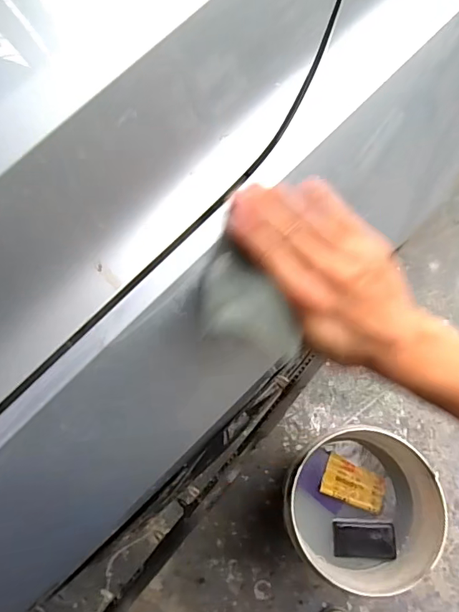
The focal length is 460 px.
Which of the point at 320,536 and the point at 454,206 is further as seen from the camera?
the point at 454,206

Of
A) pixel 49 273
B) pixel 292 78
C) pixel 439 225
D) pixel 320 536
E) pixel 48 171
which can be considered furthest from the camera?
pixel 439 225

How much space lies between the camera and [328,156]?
1.946 ft

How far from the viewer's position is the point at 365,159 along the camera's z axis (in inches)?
22.92

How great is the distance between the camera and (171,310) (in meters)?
0.350

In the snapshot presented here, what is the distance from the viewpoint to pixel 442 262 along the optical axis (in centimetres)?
144.8

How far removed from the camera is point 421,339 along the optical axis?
1.047 feet

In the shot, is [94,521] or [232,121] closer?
[232,121]

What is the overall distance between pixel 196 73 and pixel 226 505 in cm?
119.9

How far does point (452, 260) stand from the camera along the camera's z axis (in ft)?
4.770

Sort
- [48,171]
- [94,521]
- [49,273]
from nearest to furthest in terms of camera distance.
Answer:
[48,171] → [49,273] → [94,521]

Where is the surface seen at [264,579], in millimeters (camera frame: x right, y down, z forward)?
(93, 720, 1208)

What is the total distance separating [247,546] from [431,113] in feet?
3.735

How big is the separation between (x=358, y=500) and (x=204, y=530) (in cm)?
44.9

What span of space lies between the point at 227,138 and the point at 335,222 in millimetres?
103

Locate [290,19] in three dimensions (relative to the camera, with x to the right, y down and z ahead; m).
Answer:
(0.044, -0.208, 0.333)

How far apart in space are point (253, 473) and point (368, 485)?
34.9 cm

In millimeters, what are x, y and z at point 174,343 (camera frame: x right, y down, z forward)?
(-44, 30, 367)

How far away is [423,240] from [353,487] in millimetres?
799

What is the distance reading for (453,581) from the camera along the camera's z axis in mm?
1206

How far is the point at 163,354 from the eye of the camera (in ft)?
1.205

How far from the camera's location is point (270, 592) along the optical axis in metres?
1.195

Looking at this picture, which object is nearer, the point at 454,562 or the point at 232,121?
the point at 232,121
